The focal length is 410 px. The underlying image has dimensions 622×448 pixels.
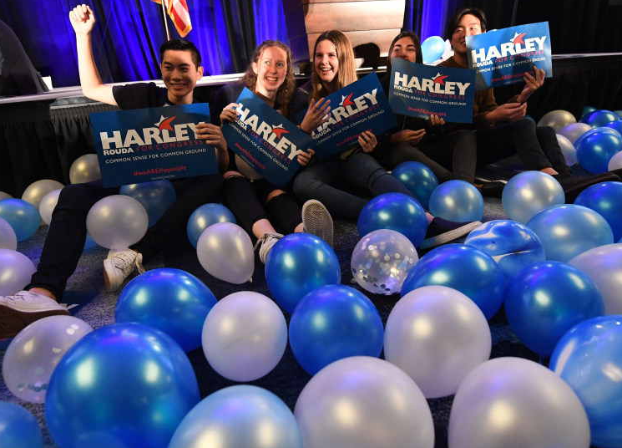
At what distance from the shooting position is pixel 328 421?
61 centimetres

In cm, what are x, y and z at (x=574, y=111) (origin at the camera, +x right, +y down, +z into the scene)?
(201, -85, 314)

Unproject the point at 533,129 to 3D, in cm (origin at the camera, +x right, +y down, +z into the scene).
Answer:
(114, -48, 211)

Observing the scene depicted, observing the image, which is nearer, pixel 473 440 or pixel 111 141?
pixel 473 440

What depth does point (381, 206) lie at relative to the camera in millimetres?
1462

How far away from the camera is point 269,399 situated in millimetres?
622

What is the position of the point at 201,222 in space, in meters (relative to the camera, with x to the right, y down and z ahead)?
(-0.42, 0.00, 1.59)

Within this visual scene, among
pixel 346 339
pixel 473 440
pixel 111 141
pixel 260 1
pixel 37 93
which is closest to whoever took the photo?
pixel 473 440

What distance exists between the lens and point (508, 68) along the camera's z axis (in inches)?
86.1

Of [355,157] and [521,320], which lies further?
[355,157]

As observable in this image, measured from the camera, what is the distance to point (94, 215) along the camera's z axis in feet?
4.91

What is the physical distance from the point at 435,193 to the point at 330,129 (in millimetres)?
573

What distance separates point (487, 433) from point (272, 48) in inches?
68.6

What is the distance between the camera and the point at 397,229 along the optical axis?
142 centimetres

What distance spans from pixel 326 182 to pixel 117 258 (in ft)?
3.06

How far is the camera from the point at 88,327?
1006 mm

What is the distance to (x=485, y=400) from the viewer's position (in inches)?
24.4

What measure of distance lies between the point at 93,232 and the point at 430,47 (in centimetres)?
334

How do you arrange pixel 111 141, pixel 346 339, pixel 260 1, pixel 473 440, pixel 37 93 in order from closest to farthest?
1. pixel 473 440
2. pixel 346 339
3. pixel 111 141
4. pixel 37 93
5. pixel 260 1

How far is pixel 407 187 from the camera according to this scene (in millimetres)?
1917

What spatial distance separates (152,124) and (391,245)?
3.69ft

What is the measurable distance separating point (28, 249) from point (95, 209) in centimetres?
61
